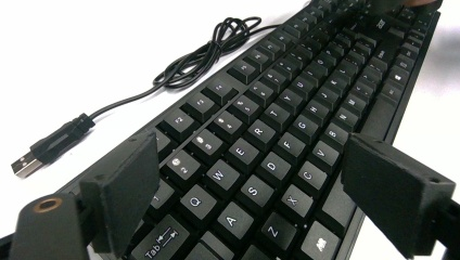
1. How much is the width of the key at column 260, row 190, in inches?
0.6 inches
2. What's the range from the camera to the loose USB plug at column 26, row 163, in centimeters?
12.8 centimeters
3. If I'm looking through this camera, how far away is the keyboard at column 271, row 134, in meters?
0.144 meters
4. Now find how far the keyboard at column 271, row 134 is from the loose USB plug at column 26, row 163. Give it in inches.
5.5 inches
